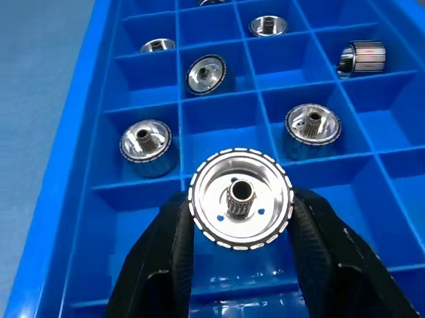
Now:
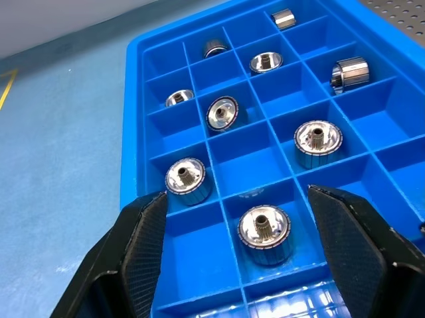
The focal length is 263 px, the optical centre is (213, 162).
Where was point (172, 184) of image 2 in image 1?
[128, 148]
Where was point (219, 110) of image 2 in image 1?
[203, 69]
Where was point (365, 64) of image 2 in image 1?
[383, 50]
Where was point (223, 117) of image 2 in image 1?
[206, 79]
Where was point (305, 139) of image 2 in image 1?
[297, 124]
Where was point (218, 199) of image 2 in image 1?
[180, 176]
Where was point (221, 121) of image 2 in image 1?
[203, 84]
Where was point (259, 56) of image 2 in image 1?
[262, 18]
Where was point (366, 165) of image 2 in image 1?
[364, 167]
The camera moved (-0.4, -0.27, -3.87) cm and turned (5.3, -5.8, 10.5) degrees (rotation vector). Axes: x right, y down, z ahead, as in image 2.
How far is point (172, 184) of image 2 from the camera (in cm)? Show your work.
In image 1: (128, 148)
Lens distortion: small
With the camera's turn undone = (128, 148) rotated by (-5.3, 5.8, -10.5) degrees = (157, 185)
Disparity in x = 157 - 172 = -15 px
Pixels from centre = 157 - 213 = -56 px
Depth = (focal length * move right - pixels from centre * move ahead) / disparity = (263 * (-0.4) - (-56) * (-3.87)) / (-15) = (-105.2 - 216.72) / (-15) = -321.92 / (-15) = 21.5 cm
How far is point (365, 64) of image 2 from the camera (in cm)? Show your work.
In image 1: (383, 50)
Lens distortion: small
With the camera's turn undone = (383, 50) rotated by (-5.3, 5.8, -10.5) degrees = (393, 39)
Disparity in x = 393 - 365 = 28 px
Pixels from centre = 393 - 213 = 180 px
Depth = (focal length * move right - pixels from centre * move ahead) / disparity = (263 * (-0.4) - 180 * (-3.87)) / 28 = (-105.2 - (-696.6)) / 28 = 591.4 / 28 = 21.1 cm
